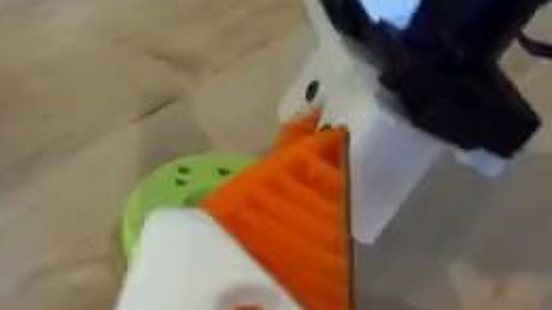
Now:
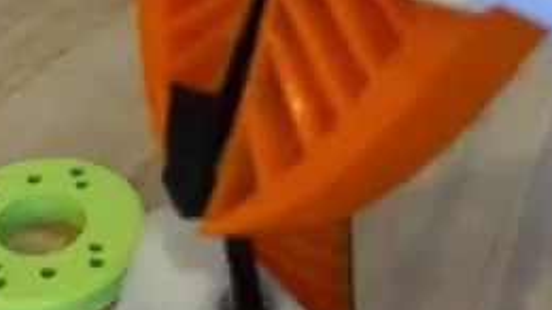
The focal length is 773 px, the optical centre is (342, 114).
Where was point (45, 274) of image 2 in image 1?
hidden
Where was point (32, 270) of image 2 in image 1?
hidden
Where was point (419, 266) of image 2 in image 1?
out of view
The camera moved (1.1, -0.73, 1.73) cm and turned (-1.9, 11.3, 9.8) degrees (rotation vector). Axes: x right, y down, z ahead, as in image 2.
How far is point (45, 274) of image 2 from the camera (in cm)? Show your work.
In image 1: hidden, so can't triangulate
Depth ≈ 31.9 cm
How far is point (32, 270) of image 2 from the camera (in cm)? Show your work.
In image 1: hidden, so can't triangulate
Depth ≈ 31.5 cm
